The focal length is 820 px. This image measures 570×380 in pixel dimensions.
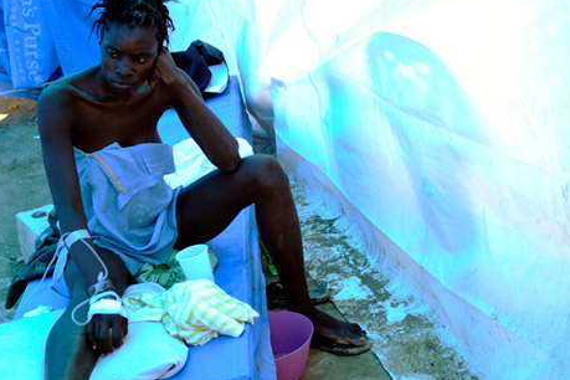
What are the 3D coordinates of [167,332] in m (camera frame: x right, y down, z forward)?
(-0.32, 0.38, 2.22)

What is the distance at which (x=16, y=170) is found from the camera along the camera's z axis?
5104 millimetres

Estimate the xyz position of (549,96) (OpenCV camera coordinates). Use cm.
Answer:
(66, -24, 207)

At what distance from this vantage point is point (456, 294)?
8.83ft

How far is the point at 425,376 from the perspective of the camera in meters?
2.62

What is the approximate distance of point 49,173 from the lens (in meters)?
2.57

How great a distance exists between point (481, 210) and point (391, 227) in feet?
2.24

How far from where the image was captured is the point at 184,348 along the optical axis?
218cm

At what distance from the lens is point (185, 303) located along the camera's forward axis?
228 centimetres

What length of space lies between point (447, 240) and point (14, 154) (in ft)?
11.8

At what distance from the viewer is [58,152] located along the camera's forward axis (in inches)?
100

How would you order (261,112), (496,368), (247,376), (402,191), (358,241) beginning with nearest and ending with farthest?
(247,376), (496,368), (402,191), (358,241), (261,112)

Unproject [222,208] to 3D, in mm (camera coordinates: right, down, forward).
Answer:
(-210, 60, 2740)

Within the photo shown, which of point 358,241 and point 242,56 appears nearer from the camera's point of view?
point 358,241

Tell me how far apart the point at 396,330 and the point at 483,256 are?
51cm

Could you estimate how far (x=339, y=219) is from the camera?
3729mm

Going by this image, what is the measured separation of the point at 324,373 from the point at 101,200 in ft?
3.00

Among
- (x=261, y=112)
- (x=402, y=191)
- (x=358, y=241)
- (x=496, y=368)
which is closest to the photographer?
(x=496, y=368)

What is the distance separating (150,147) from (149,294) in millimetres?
539

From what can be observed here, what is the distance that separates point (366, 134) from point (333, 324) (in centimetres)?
78

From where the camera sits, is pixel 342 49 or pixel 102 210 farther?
pixel 342 49

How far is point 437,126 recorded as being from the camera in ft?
8.54
